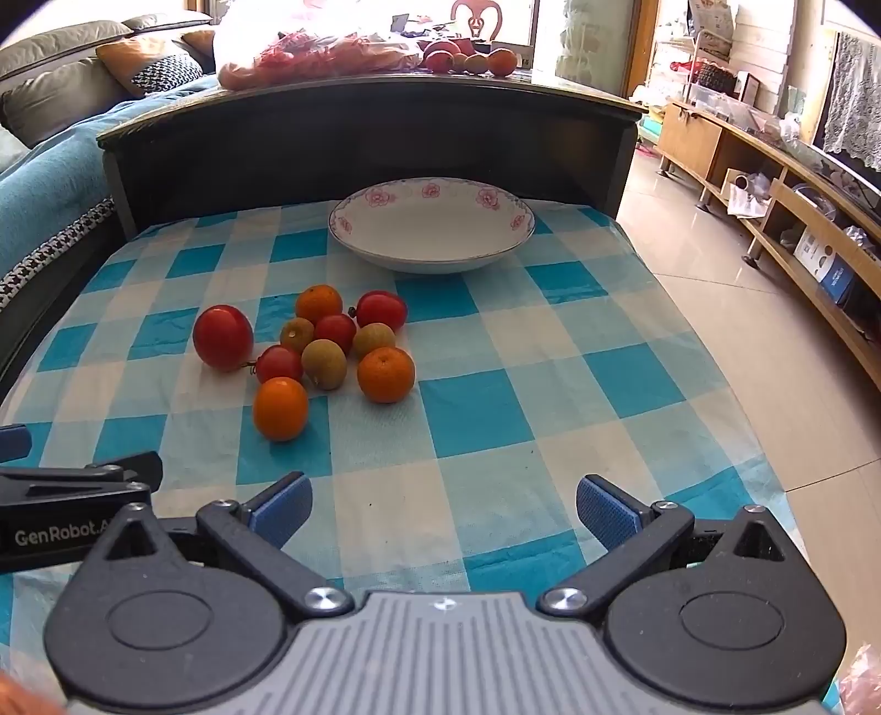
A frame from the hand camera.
Query: How wide do my fingers need to spread to hold the fruit @ (386, 373)?
Options: 3.4 cm | 1.8 cm
Result: 3.4 cm
Query: What is the direct line distance between the white flowered plate @ (435, 224) and the big tomato @ (221, 331)?
Options: 42.9 cm | 23.3 cm
Result: 23.3 cm
